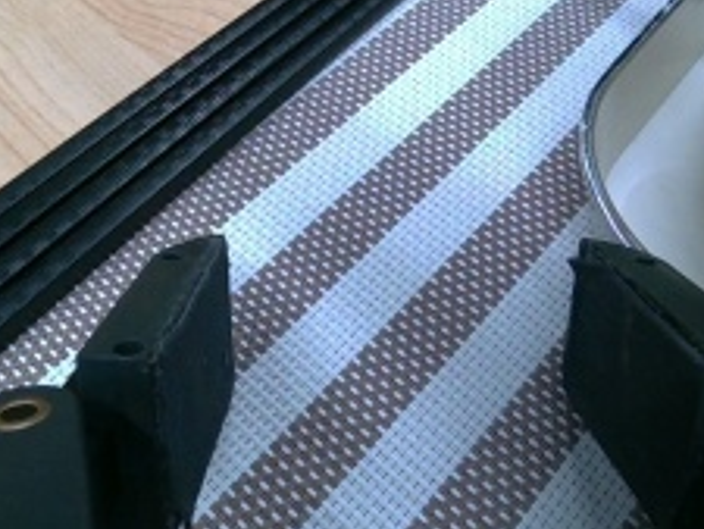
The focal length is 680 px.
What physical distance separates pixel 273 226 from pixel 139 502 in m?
0.060

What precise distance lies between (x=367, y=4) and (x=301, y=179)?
48mm

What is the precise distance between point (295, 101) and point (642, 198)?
6.8cm

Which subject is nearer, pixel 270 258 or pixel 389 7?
pixel 270 258

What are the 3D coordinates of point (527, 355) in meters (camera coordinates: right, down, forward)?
(0.028, 0.015, 0.109)

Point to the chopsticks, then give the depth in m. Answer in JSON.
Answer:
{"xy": [73, 192], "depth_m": 0.121}

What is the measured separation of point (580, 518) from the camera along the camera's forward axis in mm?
97

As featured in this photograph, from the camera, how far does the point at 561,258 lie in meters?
0.119

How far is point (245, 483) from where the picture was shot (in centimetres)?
9.9

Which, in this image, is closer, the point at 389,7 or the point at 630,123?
the point at 630,123

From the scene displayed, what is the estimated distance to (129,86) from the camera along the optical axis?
5.43 inches

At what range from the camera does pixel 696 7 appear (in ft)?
0.431

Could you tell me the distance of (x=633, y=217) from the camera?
12.0cm

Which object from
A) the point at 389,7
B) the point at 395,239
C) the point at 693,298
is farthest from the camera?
the point at 389,7

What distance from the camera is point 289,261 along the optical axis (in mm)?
118

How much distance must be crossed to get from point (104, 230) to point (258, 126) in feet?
0.117

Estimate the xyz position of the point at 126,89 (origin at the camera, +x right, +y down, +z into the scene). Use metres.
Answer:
(-0.046, -0.035, 0.137)

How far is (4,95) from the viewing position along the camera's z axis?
136mm

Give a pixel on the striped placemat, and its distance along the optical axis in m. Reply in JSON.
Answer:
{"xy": [420, 242], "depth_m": 0.120}
